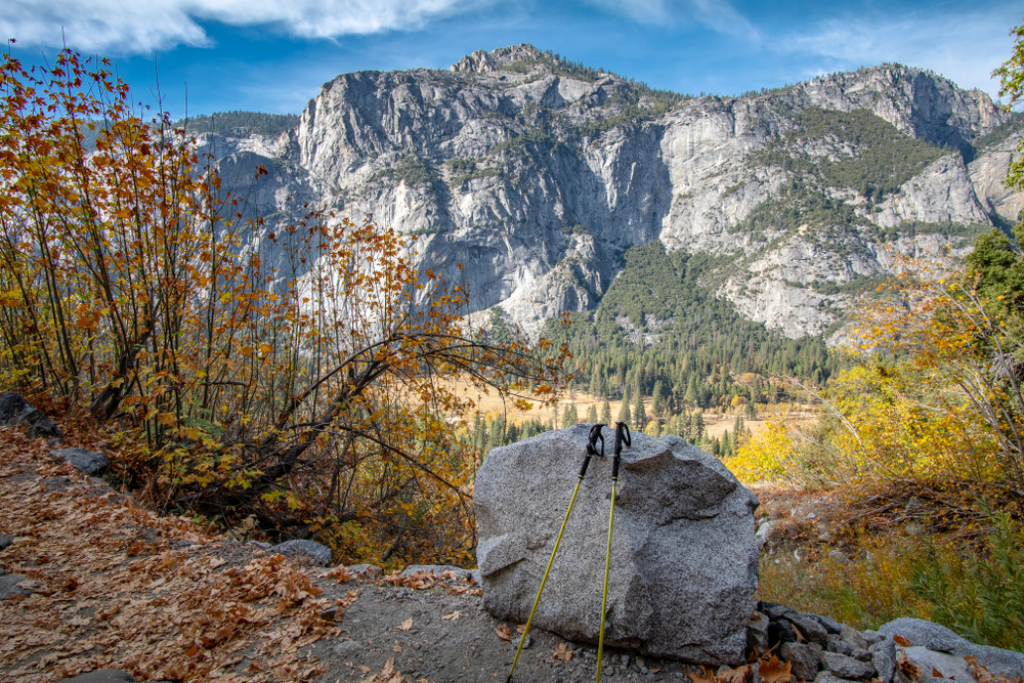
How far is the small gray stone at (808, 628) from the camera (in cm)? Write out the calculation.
Edge pixels: (785, 612), (826, 641)
Real size ≈ 39.8 cm
Size in the image = √((826 − 785)² + (641 − 612)²) = 50 px
Focal length ≈ 460 px
Distance = focal length × real size ÷ size in the image = 460 × 39.8 ÷ 50 = 366.2 cm
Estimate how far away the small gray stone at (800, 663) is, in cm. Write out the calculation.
Edge pixels: (781, 658), (820, 658)
Real size ≈ 27.9 cm
Size in the image = 820 − 781 = 39 px
Distance = focal length × real size ÷ size in the image = 460 × 27.9 ÷ 39 = 329.1 cm
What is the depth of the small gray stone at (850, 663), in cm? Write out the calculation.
Edge pixels: (821, 659), (875, 672)
Real size ≈ 39.3 cm
Size in the image = √((875 − 821)² + (672 − 659)²) = 56 px
Distance = focal length × real size ÷ size in the image = 460 × 39.3 ÷ 56 = 322.8 cm
